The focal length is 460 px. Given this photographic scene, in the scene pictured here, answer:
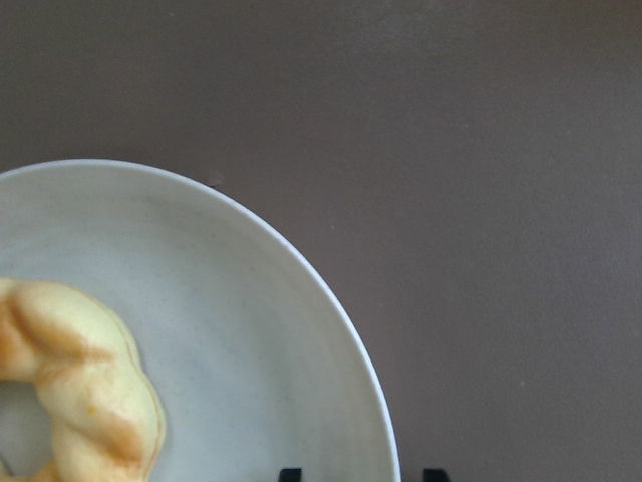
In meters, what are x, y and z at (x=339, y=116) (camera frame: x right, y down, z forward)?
(0.006, -0.044, 0.165)

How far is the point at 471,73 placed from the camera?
0.160 m

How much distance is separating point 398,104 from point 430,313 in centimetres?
7.3

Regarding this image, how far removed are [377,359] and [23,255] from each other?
0.439 feet

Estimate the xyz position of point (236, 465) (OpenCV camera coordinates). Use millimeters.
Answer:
(-30, 78, 161)

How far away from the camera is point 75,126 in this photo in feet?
0.586

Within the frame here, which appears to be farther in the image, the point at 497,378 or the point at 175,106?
the point at 175,106

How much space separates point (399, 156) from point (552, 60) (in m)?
0.060

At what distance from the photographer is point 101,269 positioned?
16.9 cm

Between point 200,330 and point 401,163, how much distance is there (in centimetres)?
9.2

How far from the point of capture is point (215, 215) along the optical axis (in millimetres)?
160

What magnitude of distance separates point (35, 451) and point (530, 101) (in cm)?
21.5

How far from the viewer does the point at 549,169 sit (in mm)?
155

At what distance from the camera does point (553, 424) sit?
0.150 meters

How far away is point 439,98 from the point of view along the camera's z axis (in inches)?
6.34

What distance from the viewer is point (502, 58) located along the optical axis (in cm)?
15.9

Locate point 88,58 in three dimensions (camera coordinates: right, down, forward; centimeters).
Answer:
(-9.1, -7.0, 17.9)

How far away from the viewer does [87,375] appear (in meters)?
0.151

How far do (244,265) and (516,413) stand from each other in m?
0.103
